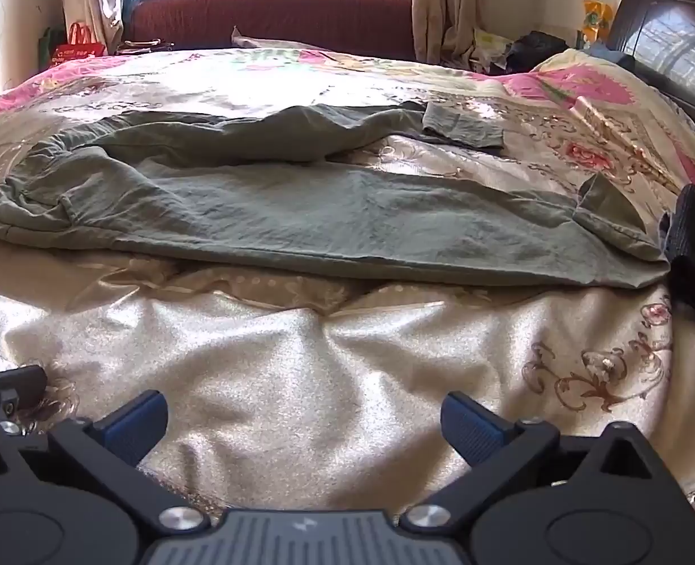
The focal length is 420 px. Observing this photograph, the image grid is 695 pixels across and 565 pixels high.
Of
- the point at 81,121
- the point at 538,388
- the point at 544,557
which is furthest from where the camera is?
the point at 81,121

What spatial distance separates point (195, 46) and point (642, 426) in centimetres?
239.2

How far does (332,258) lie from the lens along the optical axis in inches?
10.77

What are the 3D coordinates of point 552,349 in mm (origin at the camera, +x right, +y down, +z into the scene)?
(127, 40, 235)

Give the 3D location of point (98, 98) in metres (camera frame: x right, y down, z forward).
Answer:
(-0.438, -0.338, 0.610)

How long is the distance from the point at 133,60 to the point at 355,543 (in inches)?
57.68

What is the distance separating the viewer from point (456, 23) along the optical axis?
1877 millimetres

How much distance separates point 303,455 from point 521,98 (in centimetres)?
90.2

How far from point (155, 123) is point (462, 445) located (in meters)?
0.43

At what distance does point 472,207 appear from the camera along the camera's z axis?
0.39 m

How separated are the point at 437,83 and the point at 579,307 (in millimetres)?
771

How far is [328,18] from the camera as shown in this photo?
74.63 inches

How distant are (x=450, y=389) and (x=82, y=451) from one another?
17.8 centimetres

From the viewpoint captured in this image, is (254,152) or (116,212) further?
(254,152)

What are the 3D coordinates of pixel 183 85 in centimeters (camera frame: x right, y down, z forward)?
(-31.0, -38.9, 71.2)

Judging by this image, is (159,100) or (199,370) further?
(159,100)

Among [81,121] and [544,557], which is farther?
[81,121]

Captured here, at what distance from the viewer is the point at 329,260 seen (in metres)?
0.27

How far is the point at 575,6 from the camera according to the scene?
1.50 metres

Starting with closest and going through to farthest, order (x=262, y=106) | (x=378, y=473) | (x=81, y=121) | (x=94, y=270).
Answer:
(x=378, y=473), (x=94, y=270), (x=81, y=121), (x=262, y=106)

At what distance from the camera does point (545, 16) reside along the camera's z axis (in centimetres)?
182.4

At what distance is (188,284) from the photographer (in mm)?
255

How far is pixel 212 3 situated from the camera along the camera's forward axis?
1.83 meters
